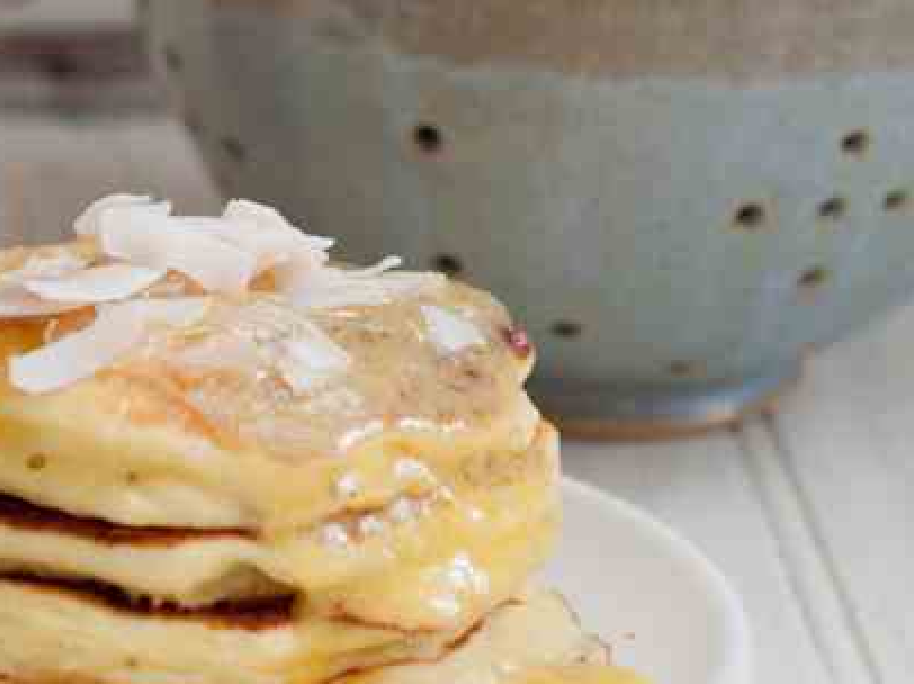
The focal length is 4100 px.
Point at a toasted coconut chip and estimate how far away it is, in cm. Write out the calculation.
Position in the image: (100, 343)
Edges: (12, 383), (203, 298)
Size in pixels = sqrt((203 - 12)^2 + (383 - 298)^2) = 209 px
Actual size ≈ 3.0 cm
Distance = focal length * actual size / size in pixels = 4100 * 3.0 / 209 = 58.9 cm
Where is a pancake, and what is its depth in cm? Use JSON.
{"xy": [192, 534], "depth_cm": 57.1}
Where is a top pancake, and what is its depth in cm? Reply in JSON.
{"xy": [201, 403], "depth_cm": 57.8}
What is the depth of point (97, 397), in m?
0.576
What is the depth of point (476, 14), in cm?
71.3
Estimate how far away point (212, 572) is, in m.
0.570
